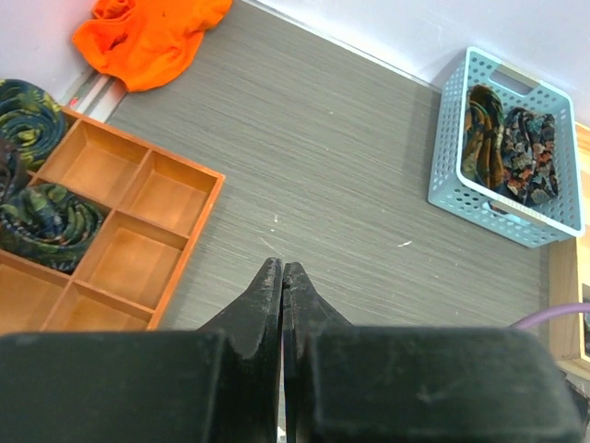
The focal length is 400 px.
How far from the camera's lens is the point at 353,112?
25.05 inches

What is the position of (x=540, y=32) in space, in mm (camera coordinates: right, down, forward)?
(385, -295, 627)

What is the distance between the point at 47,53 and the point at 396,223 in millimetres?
501

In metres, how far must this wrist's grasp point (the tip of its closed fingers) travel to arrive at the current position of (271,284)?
0.033

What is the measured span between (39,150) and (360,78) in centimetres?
49.3

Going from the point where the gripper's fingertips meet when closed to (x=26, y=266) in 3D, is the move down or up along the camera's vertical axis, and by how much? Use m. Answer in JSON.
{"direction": "down", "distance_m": 0.024}

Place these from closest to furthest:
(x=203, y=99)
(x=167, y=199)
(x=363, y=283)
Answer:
1. (x=167, y=199)
2. (x=363, y=283)
3. (x=203, y=99)

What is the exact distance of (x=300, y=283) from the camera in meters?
0.117

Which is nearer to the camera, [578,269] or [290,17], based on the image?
[578,269]

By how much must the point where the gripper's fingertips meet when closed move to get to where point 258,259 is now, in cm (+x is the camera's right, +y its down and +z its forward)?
(-3.9, 2.8, 33.3)

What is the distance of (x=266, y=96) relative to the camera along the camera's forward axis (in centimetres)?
59.6

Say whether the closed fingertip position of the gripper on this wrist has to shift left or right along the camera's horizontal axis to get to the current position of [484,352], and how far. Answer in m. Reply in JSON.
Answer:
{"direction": "right", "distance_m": 0.021}

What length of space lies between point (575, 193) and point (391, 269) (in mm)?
311

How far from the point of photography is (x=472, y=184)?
1.721ft

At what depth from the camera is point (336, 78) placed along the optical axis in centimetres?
65.8

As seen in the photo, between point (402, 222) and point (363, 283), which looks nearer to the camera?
point (363, 283)

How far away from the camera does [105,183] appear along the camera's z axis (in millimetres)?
460

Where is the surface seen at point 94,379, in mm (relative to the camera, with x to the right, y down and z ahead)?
(-16, 13, 31)

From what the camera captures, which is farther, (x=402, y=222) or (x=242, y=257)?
(x=402, y=222)

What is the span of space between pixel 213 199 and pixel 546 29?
0.581 m

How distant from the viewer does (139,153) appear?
0.461 m

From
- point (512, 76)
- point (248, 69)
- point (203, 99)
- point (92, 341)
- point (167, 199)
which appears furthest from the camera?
point (512, 76)

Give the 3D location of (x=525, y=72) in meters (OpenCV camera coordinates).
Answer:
(0.395, -0.254, 0.684)

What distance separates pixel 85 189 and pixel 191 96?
0.198 metres

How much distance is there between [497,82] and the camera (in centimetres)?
69.6

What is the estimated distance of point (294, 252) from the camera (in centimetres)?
50.1

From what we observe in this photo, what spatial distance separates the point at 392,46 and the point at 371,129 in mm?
190
